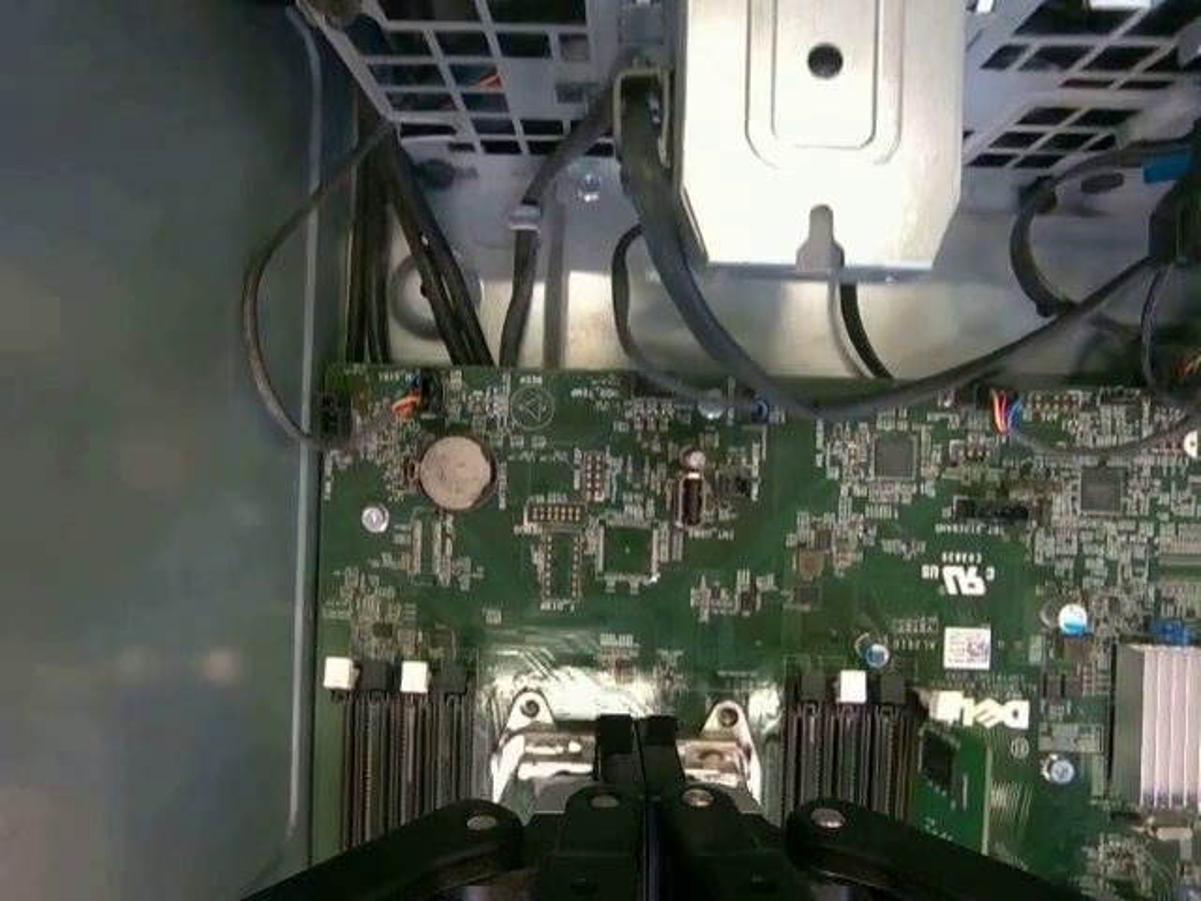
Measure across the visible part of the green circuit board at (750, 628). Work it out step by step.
True size ≈ 23.9 cm
Opposite edges: (320, 608), (1186, 649)
Size in the image = √((1186 - 320)² + (649 - 608)²) = 867 px
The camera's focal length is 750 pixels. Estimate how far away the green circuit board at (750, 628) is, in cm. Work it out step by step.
Depth = focal length × true size / size in the image = 750 × 23.9 / 867 = 20.7 cm
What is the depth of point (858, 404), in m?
0.199
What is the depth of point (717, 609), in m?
0.210
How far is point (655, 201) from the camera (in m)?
0.139
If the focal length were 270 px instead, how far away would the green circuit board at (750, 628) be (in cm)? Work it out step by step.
Depth = focal length × true size / size in the image = 270 × 23.9 / 867 = 7.4 cm
